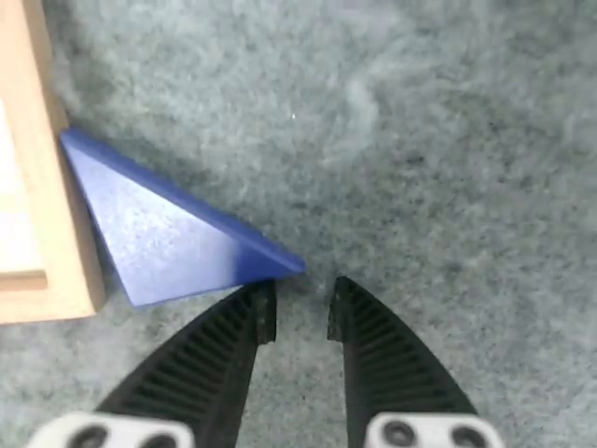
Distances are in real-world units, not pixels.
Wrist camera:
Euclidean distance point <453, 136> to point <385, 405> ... 6.8 cm
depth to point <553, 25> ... 10.3 cm
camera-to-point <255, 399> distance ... 12.9 cm
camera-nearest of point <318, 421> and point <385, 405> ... point <385, 405>
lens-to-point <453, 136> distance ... 11.0 cm
